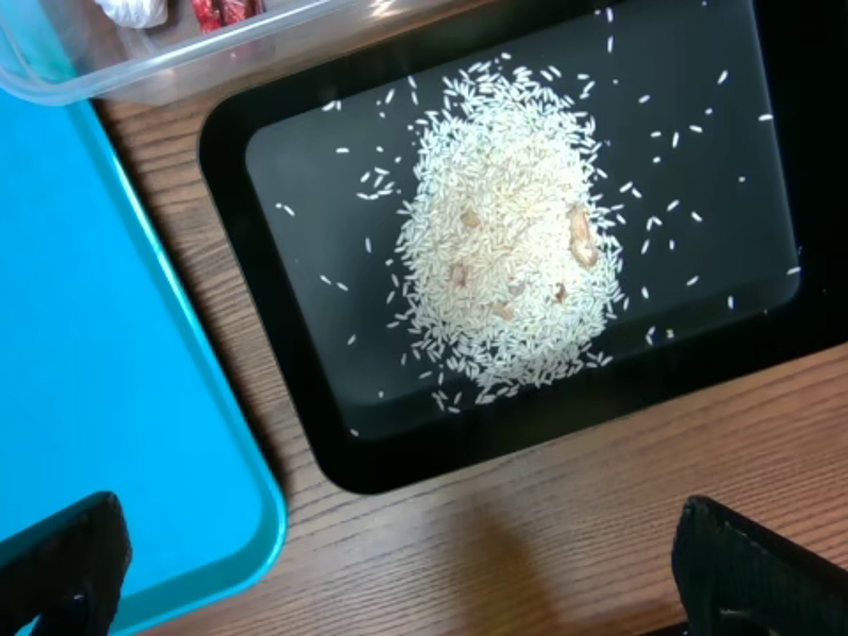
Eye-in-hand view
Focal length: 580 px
* **distance, fingertips to the black tray near (785, 255):** 11.2 in
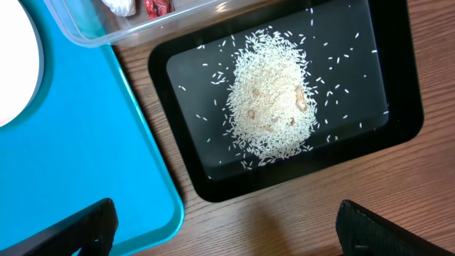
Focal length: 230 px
* **distance, fingertips to the white plate near (21, 48):** 12.1 in
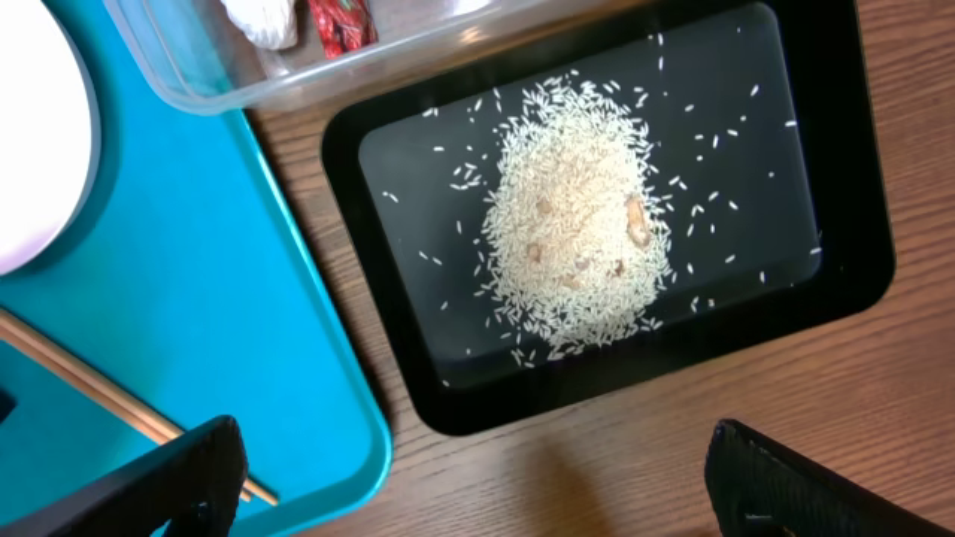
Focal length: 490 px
* **distance, fingertips to the white plate near (51, 114):** 12.2 in
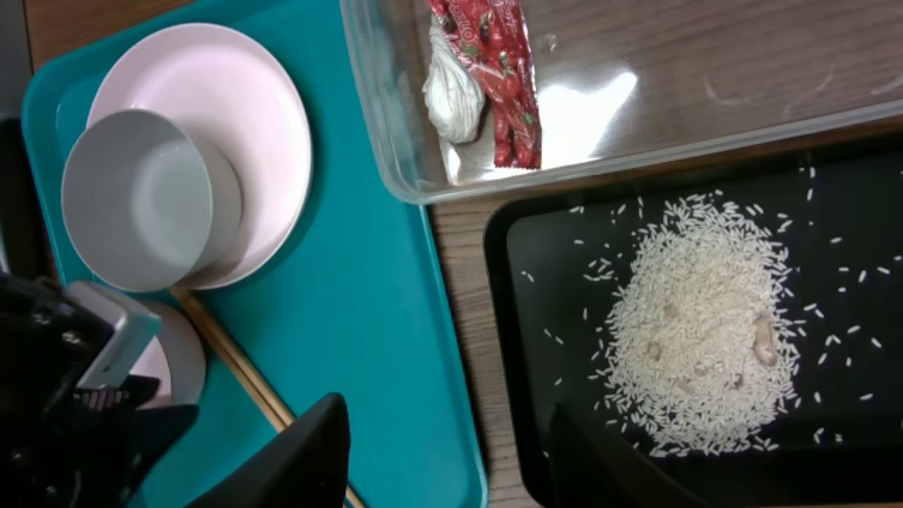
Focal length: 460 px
* **distance, fingertips to the white plate near (199, 75):** 13.5 in
